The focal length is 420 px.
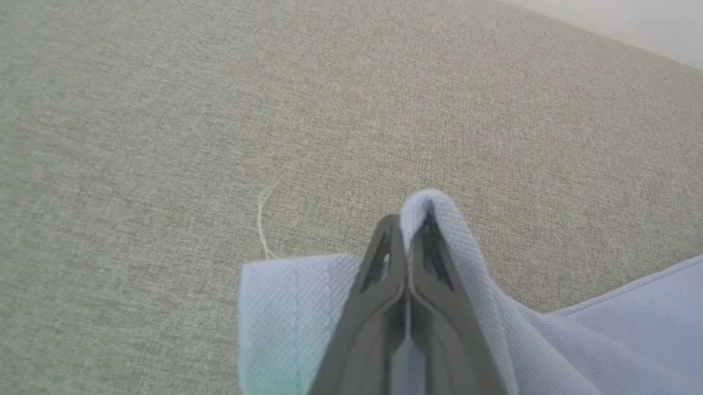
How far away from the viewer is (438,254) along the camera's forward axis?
0.09m

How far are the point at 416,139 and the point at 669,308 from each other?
143 mm

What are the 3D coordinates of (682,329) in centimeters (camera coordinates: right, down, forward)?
(14.5, 6.0, 16.7)

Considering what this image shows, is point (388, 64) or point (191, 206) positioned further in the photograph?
point (388, 64)

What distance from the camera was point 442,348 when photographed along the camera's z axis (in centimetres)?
6.6

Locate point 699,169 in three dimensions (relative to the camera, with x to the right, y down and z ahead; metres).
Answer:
(0.216, -0.016, 0.229)

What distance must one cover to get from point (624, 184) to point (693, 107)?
0.12 metres

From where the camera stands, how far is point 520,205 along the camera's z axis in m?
0.20

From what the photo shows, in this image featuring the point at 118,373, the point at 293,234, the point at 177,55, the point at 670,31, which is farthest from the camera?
the point at 670,31

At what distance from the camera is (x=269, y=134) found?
205 millimetres

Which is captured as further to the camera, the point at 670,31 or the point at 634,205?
the point at 670,31

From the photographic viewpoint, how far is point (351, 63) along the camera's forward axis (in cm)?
24.4

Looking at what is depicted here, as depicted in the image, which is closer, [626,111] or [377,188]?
[377,188]

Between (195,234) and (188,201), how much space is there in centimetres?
1.5

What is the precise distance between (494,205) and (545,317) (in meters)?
0.06

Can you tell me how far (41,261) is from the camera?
167 millimetres

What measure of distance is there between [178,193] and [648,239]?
22.3 centimetres

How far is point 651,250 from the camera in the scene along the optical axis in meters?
0.19

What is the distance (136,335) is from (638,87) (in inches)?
12.90

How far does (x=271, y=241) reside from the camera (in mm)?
177

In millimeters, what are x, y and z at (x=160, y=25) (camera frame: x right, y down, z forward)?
(-105, -95, 242)

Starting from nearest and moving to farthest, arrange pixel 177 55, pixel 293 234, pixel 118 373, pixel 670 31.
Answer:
pixel 118 373 → pixel 293 234 → pixel 177 55 → pixel 670 31

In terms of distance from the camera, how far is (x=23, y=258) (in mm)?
166
